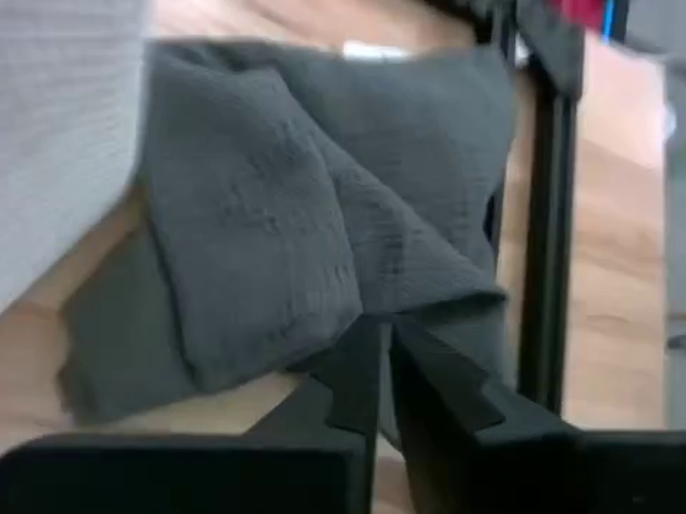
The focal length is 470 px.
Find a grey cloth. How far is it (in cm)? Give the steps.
Position in the image: (324, 158)
Opposite edges: (151, 216), (483, 223)
Size in pixels = √((483 − 151)² + (223 − 216)²) = 332 px
Real size ≈ 17.2 cm
Depth = focal length × real size / size in pixels = 470 × 17.2 / 332 = 24.3 cm
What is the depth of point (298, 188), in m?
0.216
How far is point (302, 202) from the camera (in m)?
0.216
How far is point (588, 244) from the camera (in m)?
0.321
